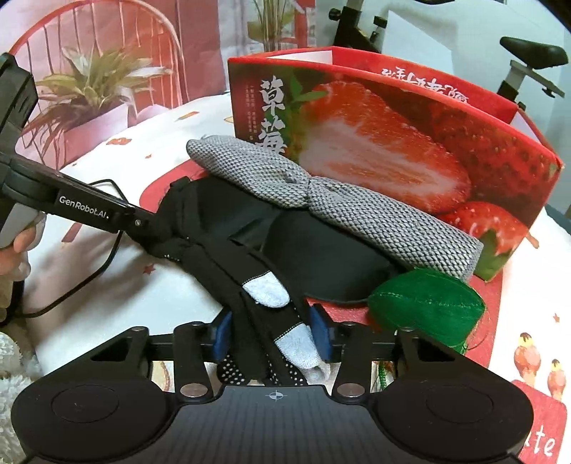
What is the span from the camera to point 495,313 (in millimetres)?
158

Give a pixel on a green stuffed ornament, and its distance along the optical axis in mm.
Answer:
[427, 303], 121 mm

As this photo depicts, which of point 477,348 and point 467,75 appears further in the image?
point 467,75

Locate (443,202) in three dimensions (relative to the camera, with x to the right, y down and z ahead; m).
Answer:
(0.129, -0.035, 0.172)

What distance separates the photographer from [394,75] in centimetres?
29.9

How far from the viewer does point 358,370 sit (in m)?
0.069

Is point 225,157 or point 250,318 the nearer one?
point 250,318

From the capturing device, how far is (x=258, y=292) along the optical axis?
0.511 feet

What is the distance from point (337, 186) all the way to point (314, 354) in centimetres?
14.2

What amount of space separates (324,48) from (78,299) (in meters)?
0.449

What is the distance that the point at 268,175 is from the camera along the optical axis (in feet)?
0.786

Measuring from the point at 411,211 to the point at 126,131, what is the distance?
515 mm

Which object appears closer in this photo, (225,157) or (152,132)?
(225,157)

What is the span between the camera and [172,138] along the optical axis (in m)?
0.383

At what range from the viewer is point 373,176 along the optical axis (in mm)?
204

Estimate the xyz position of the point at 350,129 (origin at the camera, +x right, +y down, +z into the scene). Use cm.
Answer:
(6.0, -9.4, 19.0)

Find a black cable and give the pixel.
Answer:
(112, 255)

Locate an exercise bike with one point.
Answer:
(528, 64)

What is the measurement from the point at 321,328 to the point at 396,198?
139mm

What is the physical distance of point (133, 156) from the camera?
0.353 meters
